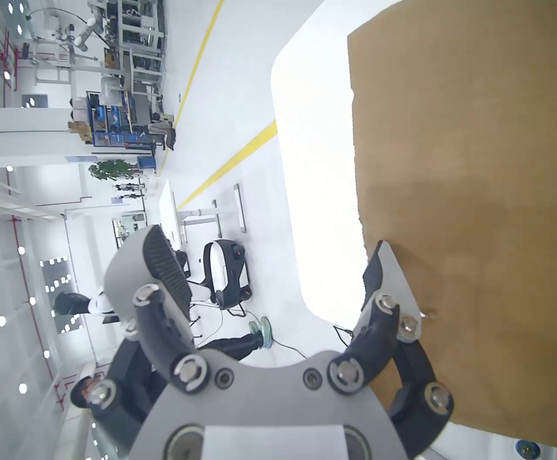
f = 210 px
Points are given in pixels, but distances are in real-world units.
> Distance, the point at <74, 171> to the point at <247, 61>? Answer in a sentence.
From the point at <74, 171> to the point at <247, 61> it is 22.2 ft.
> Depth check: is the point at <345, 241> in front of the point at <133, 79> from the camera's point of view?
yes
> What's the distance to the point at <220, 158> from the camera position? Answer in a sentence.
The range from the camera to the point at <220, 158> is 7.4 ft.
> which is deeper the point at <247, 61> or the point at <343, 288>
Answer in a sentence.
Of the point at <247, 61> and the point at <343, 288>, the more remote from the camera is the point at <247, 61>.
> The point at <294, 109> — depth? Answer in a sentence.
From where the picture was taken, the point at <294, 109> is about 1.4 ft away.
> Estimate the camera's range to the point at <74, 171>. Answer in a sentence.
By my estimate, the point at <74, 171> is 18.4 ft from the camera.
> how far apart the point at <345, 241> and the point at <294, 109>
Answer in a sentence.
Between the point at <345, 241> and the point at <294, 109>, the distance is 1.0 ft.
